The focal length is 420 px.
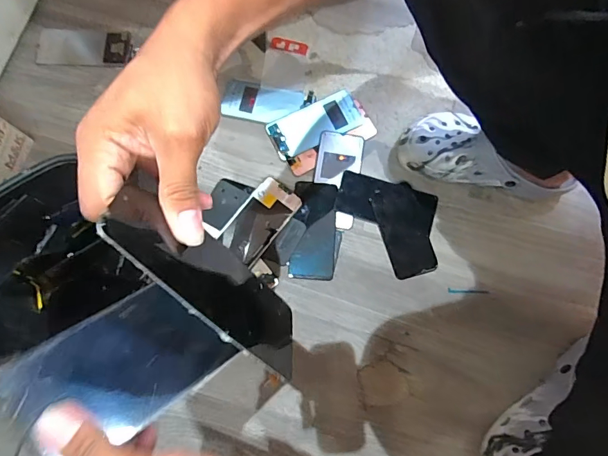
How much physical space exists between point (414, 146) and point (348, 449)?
1.491 feet

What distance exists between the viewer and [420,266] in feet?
2.13

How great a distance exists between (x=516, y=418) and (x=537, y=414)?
0.092ft

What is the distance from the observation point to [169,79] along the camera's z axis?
0.25 metres

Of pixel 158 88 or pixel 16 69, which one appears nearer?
pixel 158 88

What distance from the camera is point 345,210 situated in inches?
26.22

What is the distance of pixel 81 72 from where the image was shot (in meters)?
0.73

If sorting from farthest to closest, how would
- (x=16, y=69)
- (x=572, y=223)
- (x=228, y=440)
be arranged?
1. (x=16, y=69)
2. (x=572, y=223)
3. (x=228, y=440)

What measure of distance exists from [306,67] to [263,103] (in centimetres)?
10.0

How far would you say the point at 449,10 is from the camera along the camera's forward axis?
1.195 feet

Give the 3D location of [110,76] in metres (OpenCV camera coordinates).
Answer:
(-0.335, -0.264, 0.729)

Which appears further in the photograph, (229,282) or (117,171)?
(229,282)

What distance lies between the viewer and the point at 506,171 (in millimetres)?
622

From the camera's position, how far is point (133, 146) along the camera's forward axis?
0.25m

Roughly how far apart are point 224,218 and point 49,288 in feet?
0.83

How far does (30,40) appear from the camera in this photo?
748mm

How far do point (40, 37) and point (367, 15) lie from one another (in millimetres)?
584

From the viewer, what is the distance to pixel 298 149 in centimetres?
69.2

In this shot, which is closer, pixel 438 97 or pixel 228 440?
pixel 228 440

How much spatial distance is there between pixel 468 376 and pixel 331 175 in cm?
36.3

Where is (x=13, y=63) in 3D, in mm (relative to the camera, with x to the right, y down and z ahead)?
(-508, -287, 734)

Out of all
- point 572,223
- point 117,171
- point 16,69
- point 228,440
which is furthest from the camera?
point 16,69

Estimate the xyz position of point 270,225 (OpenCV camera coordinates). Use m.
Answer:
(-0.052, -0.004, 0.660)
